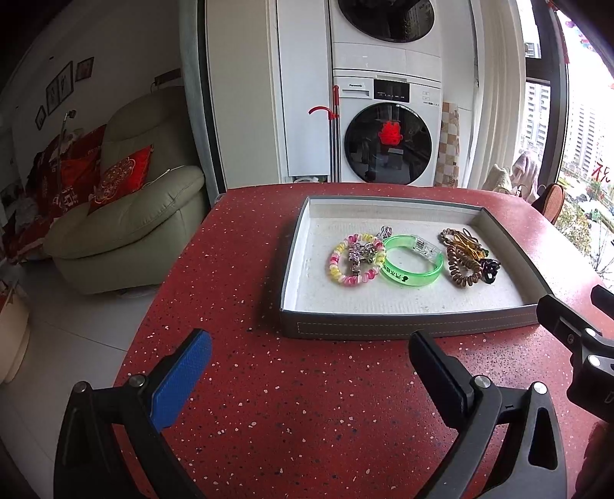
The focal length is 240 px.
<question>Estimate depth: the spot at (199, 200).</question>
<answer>Approx. 997mm</answer>
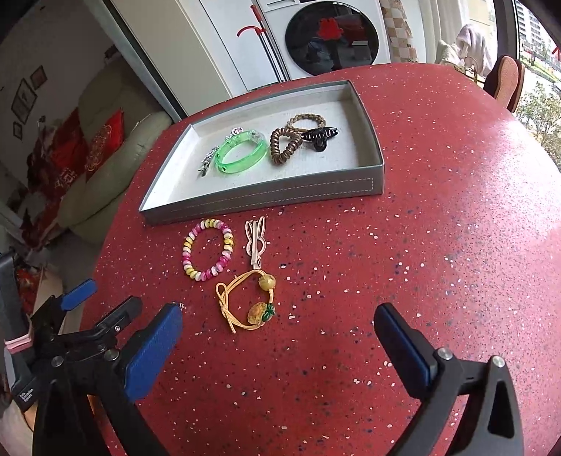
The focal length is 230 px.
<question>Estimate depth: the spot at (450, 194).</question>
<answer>Approx. 170mm</answer>
